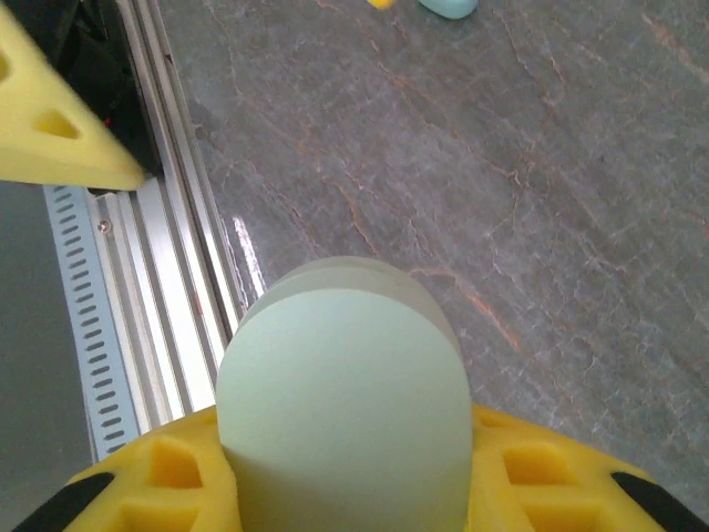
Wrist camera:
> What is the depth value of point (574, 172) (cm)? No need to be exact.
33 cm
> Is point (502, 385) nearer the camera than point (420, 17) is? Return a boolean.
true
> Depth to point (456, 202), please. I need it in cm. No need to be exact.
34 cm
